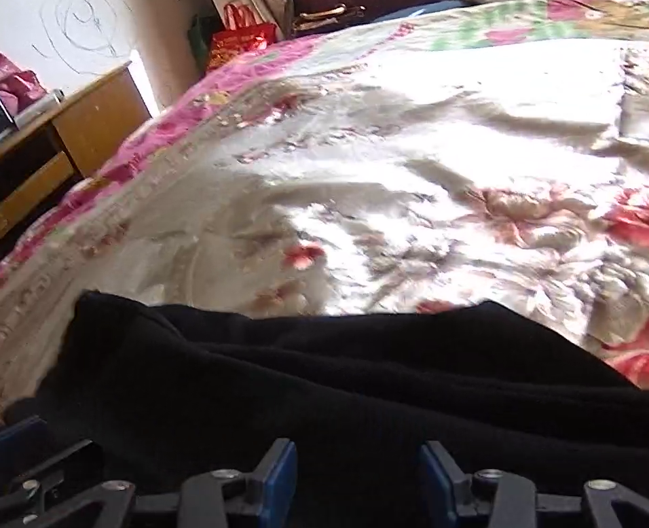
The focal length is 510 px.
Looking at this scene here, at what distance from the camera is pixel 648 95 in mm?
447

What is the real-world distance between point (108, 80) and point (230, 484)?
5.156 ft

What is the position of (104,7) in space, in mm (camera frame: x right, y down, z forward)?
(-981, -1174, 1900)

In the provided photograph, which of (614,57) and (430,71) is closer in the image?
(614,57)

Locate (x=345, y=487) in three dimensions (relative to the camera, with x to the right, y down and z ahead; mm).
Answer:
(7, 78, 166)

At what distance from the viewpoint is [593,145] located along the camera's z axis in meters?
0.395

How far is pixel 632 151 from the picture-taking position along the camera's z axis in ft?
1.214

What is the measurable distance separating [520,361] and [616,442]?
0.062 metres

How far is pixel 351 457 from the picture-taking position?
6.76 inches

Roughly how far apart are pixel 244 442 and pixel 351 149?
1.272ft

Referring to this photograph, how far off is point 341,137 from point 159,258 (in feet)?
0.782

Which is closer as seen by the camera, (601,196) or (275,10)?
(601,196)

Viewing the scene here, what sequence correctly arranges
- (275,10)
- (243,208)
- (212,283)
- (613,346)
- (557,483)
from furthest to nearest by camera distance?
(275,10) > (243,208) > (212,283) > (613,346) > (557,483)

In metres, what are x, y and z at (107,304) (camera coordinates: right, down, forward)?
(-0.139, 0.023, 0.303)

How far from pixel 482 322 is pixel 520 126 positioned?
31.4 centimetres

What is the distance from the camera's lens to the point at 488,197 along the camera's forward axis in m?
0.383

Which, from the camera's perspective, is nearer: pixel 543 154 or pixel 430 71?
pixel 543 154

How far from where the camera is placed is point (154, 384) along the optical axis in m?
0.247

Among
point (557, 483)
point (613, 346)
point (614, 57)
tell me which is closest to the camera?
point (557, 483)

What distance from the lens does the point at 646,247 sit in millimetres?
279

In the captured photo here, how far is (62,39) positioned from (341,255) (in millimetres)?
1987

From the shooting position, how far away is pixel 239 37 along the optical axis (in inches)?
86.19

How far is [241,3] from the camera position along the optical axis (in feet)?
6.957
